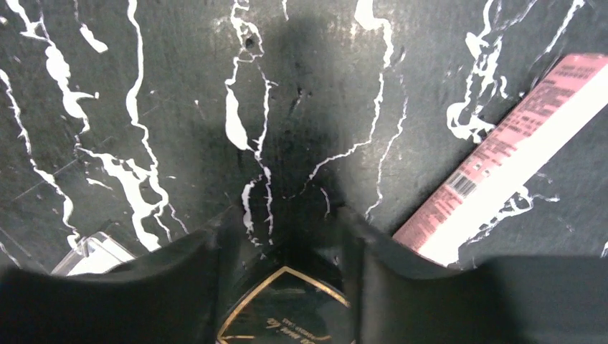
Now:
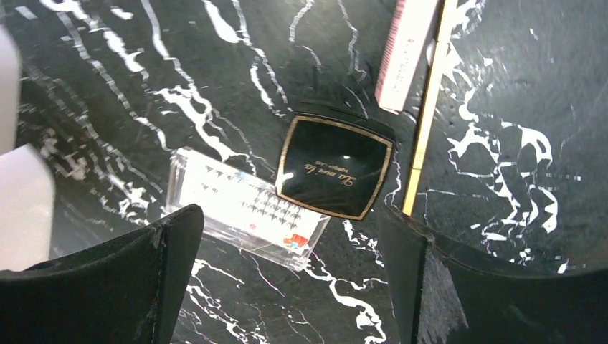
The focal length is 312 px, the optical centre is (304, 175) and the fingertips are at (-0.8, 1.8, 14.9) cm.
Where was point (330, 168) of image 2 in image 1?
[296, 330]
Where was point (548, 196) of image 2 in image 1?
out of view
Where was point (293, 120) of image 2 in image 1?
[280, 269]
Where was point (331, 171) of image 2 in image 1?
[296, 333]
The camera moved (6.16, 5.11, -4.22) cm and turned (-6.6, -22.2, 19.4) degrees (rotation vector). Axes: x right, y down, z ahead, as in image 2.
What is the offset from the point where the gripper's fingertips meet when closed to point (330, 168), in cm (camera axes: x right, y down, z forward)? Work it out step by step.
Match in image 1: (296, 330)
Lens distortion: small
With the camera's turn undone = (296, 330) rotated by (6.6, 22.2, -19.4) degrees = (468, 273)
Disparity in x = 468 − 330 = 138 px
Pixels from centre = 468 − 304 = 164 px
Depth = (focal length × move right − pixels from centre × move ahead) ÷ disparity = (312 × 6.16 − 164 × (-4.22)) ÷ 138 = (1921.92 − (-692.08)) ÷ 138 = 2614 ÷ 138 = 18.9 cm
Right of the camera = (x − centre x) × depth ÷ focal length = (330 − 304) × 18.9 ÷ 312 = 1.6 cm
Down from the camera = (y − centre y) × depth ÷ focal length = (168 − 175) × 18.9 ÷ 312 = -0.4 cm
Offset = (right, down, depth) − fingertips = (1.6, -0.4, 18.9) − (-0.8, 1.8, 14.9) = (2.4, -2.2, 4.0) cm
If I closed now, would that point be between the fingertips? no
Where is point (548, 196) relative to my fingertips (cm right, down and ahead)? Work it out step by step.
Match in image 1: out of view, so can't triangulate
Depth by eye ≈ 19.2 cm
Right of the camera ≈ 15.3 cm
Down from the camera ≈ 1.3 cm
Offset = (right, down, depth) − fingertips = (15.3, 1.3, 19.2) − (-0.8, 1.8, 14.9) = (16.1, -0.5, 4.3) cm
If I closed now, would that point be between the fingertips? no
